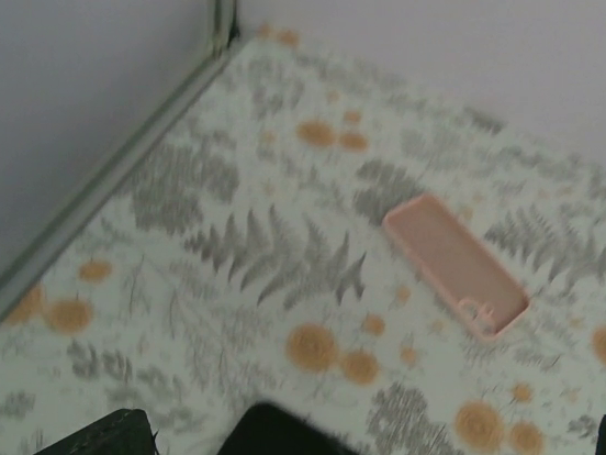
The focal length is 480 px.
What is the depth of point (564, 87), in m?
0.54
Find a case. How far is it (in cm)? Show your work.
Position in the image: (455, 267)
Edge pixels: (402, 204), (509, 323)
Size in the image = sqrt((509 - 402)^2 + (323 - 204)^2) = 160 px
True size ≈ 15.2 cm
Depth = focal length * true size / size in the image = 480 * 15.2 / 160 = 45.6 cm
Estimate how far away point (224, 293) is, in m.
0.38
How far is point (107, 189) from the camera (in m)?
0.40
